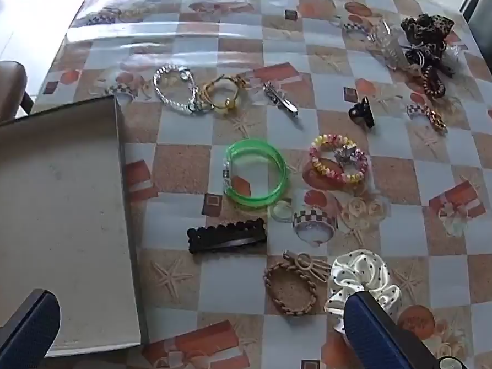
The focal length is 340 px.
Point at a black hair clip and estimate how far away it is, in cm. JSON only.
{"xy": [225, 236], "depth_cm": 35.4}
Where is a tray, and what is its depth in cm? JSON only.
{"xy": [44, 217], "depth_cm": 37.3}
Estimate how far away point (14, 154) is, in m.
0.412
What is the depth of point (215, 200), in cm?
37.7
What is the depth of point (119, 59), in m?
0.474
